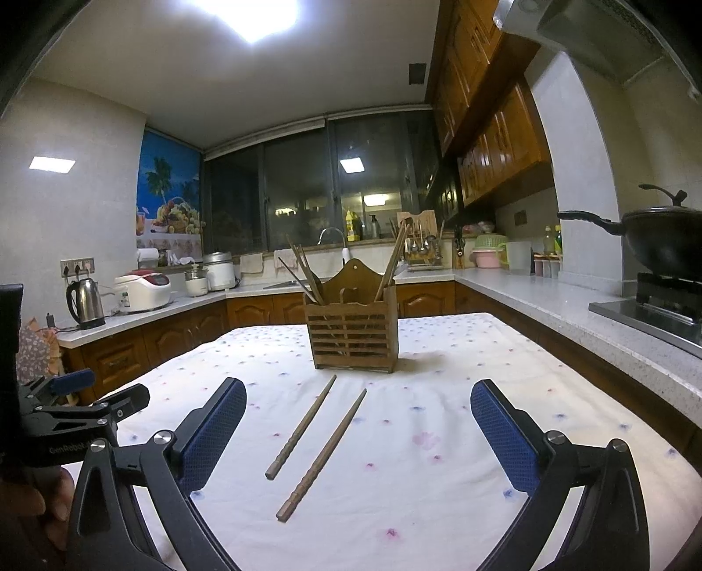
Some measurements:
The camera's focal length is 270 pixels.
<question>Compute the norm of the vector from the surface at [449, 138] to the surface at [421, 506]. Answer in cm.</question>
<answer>~199.1 centimetres</answer>
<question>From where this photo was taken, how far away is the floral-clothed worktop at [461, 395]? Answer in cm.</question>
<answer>~31.3 centimetres</answer>
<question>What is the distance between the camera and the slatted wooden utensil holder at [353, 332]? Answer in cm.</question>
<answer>~43.0 centimetres</answer>
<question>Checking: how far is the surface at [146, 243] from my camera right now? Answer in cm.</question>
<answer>~156.2 centimetres</answer>
